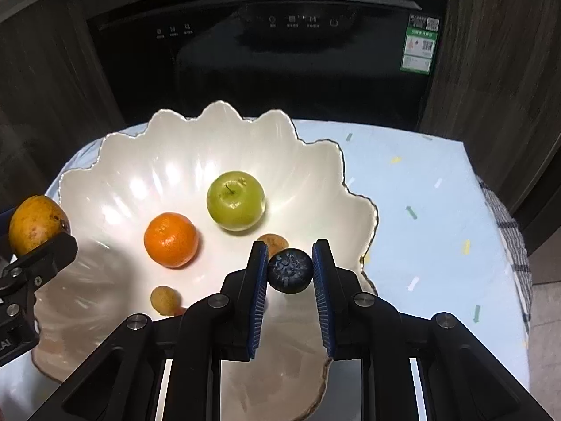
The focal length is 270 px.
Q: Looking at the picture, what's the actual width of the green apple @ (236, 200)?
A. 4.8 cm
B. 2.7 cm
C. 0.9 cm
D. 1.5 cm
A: A.
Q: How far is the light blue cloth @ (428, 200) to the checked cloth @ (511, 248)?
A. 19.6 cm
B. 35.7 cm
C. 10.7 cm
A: C.
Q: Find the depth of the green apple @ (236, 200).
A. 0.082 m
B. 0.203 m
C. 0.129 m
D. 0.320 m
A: B.
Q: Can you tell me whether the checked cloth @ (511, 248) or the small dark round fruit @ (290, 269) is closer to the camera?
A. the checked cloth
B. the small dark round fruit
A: B.
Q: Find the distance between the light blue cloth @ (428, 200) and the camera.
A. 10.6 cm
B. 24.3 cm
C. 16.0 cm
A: B.
